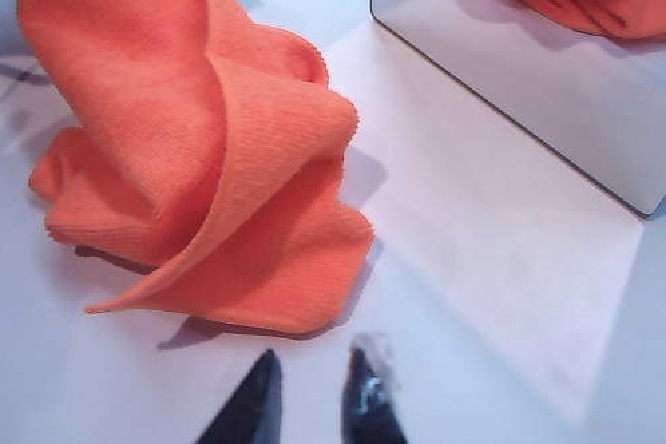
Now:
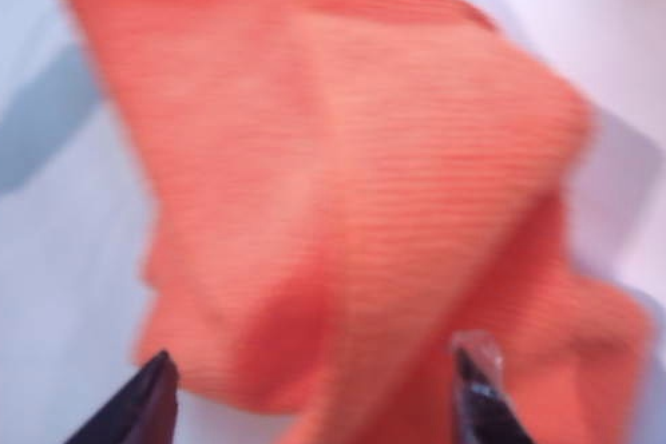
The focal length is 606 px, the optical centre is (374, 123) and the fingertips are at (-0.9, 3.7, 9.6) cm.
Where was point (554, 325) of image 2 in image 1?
[317, 224]
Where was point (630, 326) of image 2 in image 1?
[366, 229]
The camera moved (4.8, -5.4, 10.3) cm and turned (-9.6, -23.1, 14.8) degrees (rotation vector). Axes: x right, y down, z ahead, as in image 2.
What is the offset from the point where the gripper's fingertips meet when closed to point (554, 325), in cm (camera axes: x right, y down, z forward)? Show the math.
In image 1: (317, 224)
Lens distortion: small
Corrected for the turn = (317, 224) rotated by (9.6, 23.1, -14.8) degrees = (580, 103)
Disparity in y = 103 - 325 = -222 px
Pixels from centre = 103 - 123 = -20 px
Depth = (focal length · move down - pixels from centre · move ahead) / disparity = (606 · (-5.4) - (-20) · 10.3) / (-222) = (-3272.4 - (-206)) / (-222) = -3066.4 / (-222) = 13.8 cm
Right of the camera = (x - centre x) · depth / focal length = (554 - 374) · 13.8 / 606 = 4.1 cm
Down from the camera = (y - centre y) · depth / focal length = (325 - 123) · 13.8 / 606 = 4.6 cm
From the fingertips = (right, down, depth) - fingertips = (4.1, 4.6, 13.8) - (-0.9, 3.7, 9.6) = (5.0, 0.9, 4.2) cm
Is that point where the fingertips would close? no
